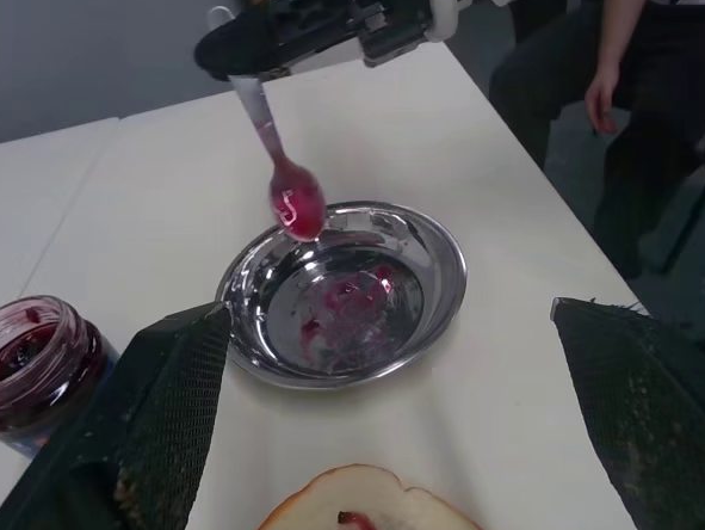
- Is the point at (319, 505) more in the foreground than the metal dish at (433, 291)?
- yep
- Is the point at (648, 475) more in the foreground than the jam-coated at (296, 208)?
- yep
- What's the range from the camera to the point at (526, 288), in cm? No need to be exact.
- 26 centimeters
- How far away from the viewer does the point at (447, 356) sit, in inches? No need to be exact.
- 9 inches
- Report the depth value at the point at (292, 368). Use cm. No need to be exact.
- 24 centimeters
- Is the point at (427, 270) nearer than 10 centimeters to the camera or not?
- nope
